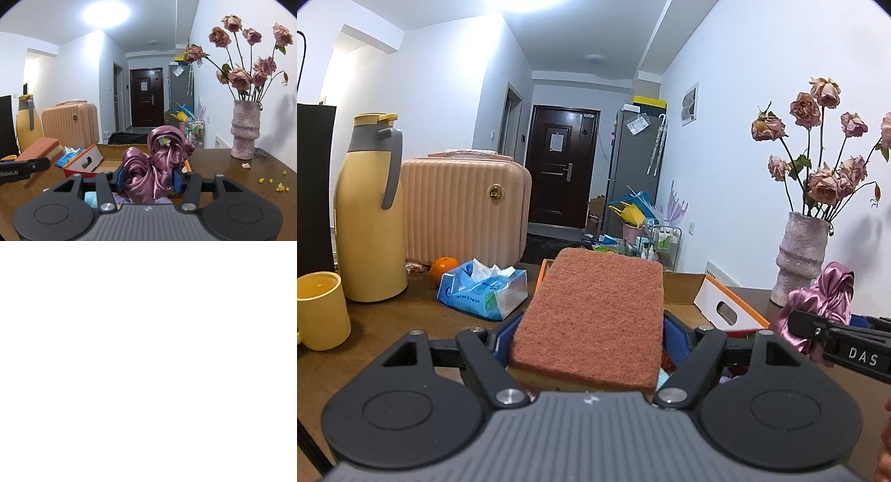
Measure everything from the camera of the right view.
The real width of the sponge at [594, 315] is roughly 6.5 cm.
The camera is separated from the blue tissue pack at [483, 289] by 40.1 cm.
